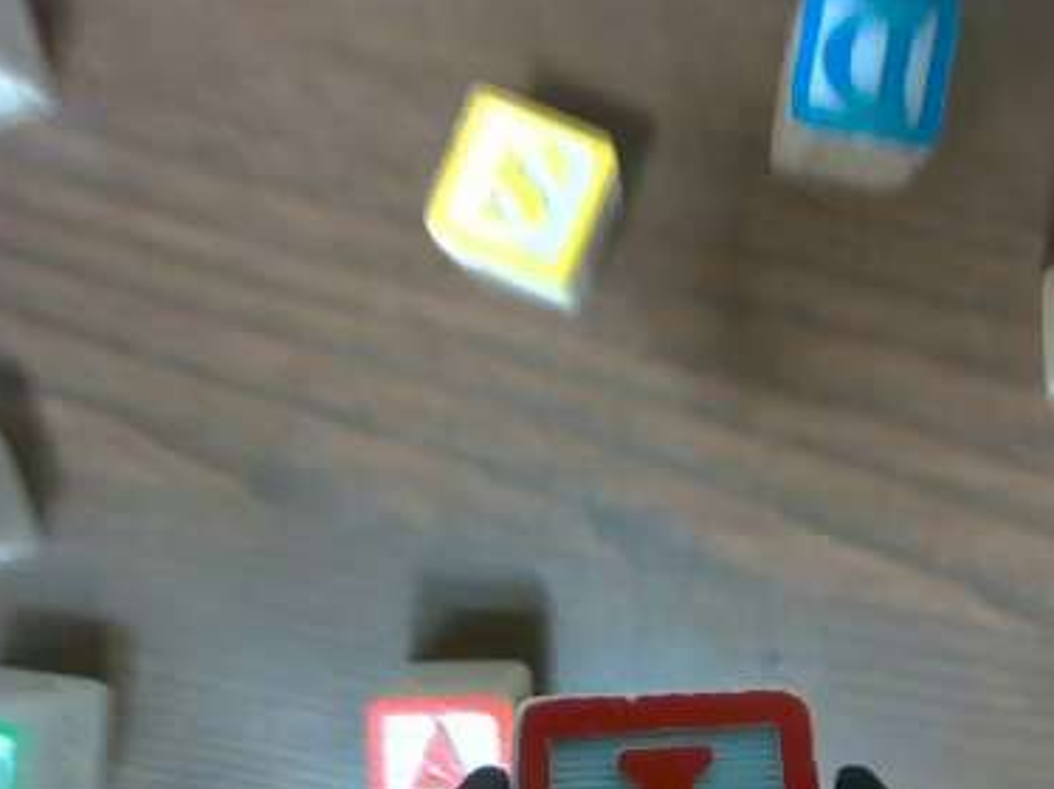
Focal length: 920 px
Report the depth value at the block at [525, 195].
0.176 m, roughly.
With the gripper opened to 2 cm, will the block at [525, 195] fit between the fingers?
No
